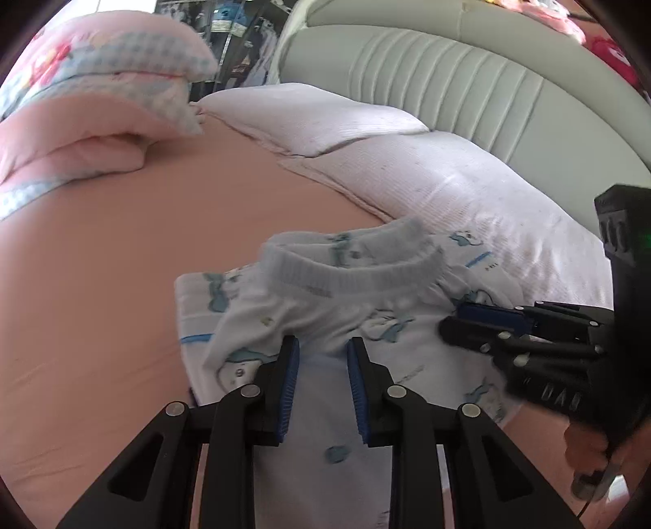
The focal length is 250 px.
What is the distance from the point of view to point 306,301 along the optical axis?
11.6 centimetres

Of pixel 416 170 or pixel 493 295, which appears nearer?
pixel 493 295

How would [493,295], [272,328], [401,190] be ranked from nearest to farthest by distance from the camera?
[272,328], [493,295], [401,190]

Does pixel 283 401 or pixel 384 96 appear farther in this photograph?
pixel 384 96

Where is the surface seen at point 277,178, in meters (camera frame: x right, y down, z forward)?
(-0.060, -0.134, 0.317)

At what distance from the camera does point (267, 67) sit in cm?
130.9

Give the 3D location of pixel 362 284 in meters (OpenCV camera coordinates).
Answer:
(0.021, 0.003, 0.127)

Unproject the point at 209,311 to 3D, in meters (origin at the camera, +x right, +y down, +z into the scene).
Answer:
(-0.054, 0.016, 0.113)

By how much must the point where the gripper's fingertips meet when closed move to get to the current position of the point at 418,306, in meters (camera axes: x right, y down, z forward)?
(0.056, -0.019, 0.008)

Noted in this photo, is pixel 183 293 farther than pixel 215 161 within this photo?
No

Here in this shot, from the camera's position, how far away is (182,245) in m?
0.201

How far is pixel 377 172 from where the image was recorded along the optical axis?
0.313 m

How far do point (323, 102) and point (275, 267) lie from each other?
1.978 feet

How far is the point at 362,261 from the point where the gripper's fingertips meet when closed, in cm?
5.0

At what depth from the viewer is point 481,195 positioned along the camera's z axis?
29.6cm

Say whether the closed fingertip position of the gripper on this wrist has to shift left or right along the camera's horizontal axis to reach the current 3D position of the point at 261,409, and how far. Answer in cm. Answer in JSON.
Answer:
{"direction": "left", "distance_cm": 1.9}

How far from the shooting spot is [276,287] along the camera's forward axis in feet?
0.372

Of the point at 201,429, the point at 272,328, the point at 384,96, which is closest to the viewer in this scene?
the point at 201,429

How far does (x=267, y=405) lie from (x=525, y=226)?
362 millimetres

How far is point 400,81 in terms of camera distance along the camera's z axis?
0.493m

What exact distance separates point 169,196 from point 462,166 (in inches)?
17.21

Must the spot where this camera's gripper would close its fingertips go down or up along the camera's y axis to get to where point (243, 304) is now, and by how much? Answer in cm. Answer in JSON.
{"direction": "up", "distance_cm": 2.3}

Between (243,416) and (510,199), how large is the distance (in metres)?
0.428

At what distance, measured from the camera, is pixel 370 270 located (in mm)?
129

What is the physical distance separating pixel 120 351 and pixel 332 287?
147 mm

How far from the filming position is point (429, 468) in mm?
44

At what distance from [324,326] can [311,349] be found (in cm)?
1.2
